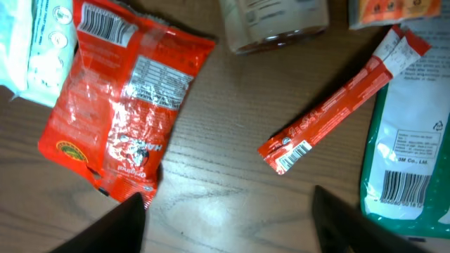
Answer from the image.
nearest to the jaws — the red snack bag at <141, 58> or the barcode at <405, 185>? the red snack bag
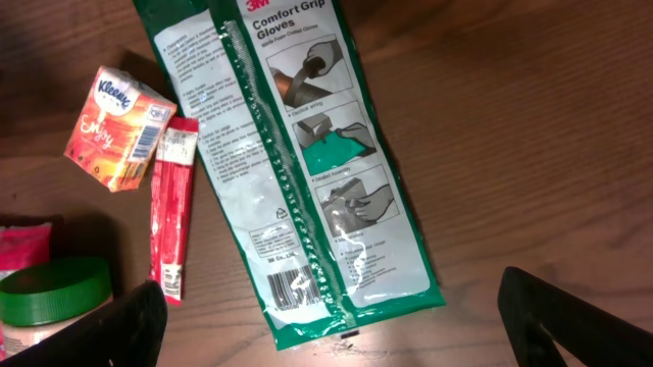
nearest to the jaws — the red snack bag at <176, 152> or the pale green packet? the pale green packet
